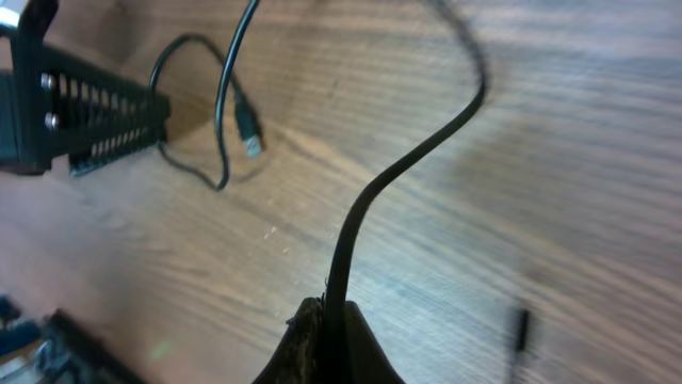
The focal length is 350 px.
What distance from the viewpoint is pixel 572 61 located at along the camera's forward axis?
17.8cm

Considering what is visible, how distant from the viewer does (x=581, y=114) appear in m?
0.182

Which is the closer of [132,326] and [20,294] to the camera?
[132,326]

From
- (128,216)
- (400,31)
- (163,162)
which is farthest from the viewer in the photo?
(128,216)

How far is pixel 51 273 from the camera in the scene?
1.527 ft

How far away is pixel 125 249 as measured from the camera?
38.2cm

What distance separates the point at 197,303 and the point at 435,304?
0.239m

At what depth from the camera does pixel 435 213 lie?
0.745ft

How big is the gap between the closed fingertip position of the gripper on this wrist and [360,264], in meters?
0.166

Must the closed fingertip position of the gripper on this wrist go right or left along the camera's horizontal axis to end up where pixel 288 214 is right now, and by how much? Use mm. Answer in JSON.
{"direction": "left", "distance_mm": 40}

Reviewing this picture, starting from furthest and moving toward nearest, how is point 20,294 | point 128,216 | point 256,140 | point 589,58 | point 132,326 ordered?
point 20,294 → point 132,326 → point 128,216 → point 256,140 → point 589,58

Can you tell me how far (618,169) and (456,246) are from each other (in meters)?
0.097

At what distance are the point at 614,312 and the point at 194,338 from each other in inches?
14.35

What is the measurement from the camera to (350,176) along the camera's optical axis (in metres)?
0.247

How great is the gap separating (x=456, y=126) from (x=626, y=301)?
0.136 m

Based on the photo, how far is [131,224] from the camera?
366 mm

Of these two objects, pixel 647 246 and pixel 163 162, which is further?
pixel 163 162

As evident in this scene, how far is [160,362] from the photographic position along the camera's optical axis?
403mm

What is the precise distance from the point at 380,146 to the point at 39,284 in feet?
1.790

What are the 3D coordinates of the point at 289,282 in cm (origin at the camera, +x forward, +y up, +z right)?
(29.3, -7.8, -4.1)

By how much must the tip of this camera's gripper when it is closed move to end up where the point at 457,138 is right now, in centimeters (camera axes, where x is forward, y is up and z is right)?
(11.6, 6.7, 7.3)

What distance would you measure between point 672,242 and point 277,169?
0.244 metres

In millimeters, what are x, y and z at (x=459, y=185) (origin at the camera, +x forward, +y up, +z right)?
(216, 3, 76)

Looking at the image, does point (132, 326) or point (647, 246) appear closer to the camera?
point (647, 246)

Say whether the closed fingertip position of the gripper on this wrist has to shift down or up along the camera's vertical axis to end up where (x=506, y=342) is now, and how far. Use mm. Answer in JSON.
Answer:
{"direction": "down", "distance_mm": 66}

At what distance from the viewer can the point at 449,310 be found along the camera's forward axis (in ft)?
0.780

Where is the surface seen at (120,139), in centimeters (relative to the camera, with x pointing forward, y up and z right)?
(28.9, 4.3, -18.3)
